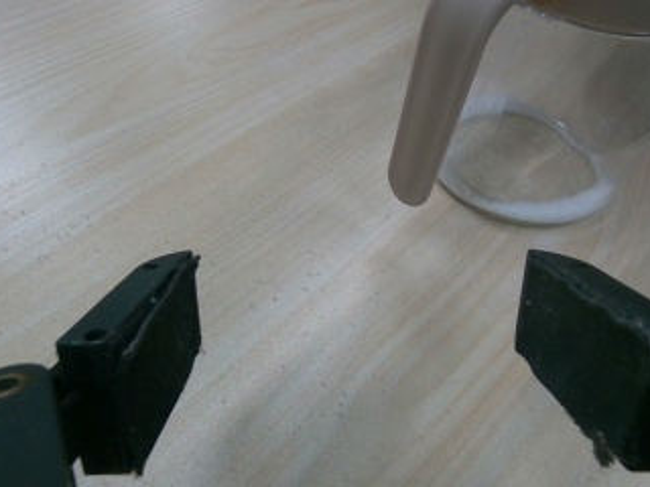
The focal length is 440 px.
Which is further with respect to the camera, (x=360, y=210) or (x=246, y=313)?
(x=360, y=210)

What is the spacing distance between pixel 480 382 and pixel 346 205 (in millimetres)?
79

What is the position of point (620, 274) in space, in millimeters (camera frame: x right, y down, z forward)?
(105, 11, 156)

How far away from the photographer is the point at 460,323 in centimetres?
14.3

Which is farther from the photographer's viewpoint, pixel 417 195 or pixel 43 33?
pixel 43 33

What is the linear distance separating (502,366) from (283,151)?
119 mm

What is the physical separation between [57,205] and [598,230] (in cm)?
20.6

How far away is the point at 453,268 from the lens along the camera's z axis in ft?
0.511

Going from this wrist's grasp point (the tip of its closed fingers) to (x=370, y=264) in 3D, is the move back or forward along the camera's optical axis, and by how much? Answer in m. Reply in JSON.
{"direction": "forward", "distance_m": 0.042}

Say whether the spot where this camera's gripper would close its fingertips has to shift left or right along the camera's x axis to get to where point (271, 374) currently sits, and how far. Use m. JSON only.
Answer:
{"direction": "left", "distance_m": 0.026}

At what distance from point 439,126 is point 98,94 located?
167mm

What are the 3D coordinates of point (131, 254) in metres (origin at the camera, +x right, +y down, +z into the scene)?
(-0.068, 0.004, 0.154)

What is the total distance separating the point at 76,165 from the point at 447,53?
0.150 m

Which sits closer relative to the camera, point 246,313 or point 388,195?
point 246,313

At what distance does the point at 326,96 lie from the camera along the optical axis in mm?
213

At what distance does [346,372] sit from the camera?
0.432 feet

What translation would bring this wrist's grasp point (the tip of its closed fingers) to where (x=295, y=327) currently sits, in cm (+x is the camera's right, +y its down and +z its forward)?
(-1.9, 1.9, 2.6)

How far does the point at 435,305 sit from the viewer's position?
0.481 ft

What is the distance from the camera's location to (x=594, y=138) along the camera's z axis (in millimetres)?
197

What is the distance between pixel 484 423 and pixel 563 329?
0.055m

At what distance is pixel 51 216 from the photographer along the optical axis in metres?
0.162

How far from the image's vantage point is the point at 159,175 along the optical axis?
176mm

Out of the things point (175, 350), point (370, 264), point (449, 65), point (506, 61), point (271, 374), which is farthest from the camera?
point (506, 61)

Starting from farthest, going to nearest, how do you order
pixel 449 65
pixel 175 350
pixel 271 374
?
pixel 271 374 > pixel 449 65 > pixel 175 350

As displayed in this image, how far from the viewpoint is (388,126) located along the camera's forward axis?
7.92 inches

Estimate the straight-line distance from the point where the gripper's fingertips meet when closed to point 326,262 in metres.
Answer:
0.043

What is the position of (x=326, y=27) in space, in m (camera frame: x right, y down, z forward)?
(0.001, -0.124, 0.251)
